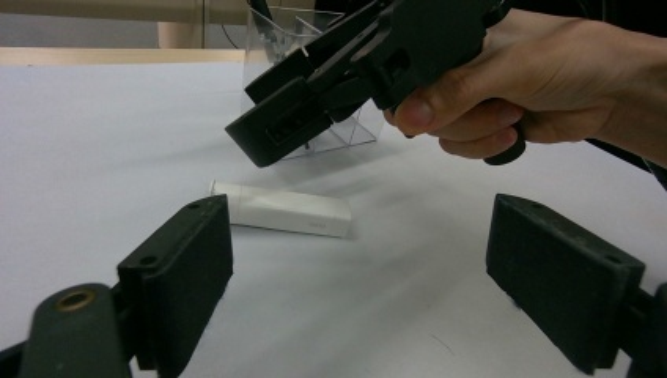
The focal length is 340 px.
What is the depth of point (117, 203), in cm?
20.1
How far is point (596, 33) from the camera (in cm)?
14.9
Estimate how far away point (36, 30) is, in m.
1.719
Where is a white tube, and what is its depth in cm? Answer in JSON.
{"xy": [282, 210], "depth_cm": 20.4}
